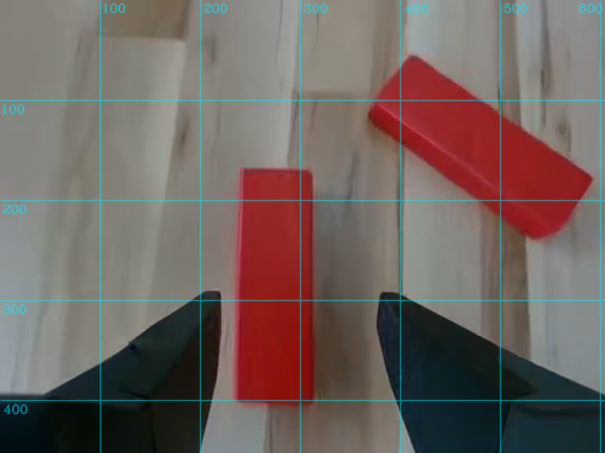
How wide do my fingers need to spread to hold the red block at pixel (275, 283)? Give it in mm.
24 millimetres
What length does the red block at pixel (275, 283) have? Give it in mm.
74 millimetres
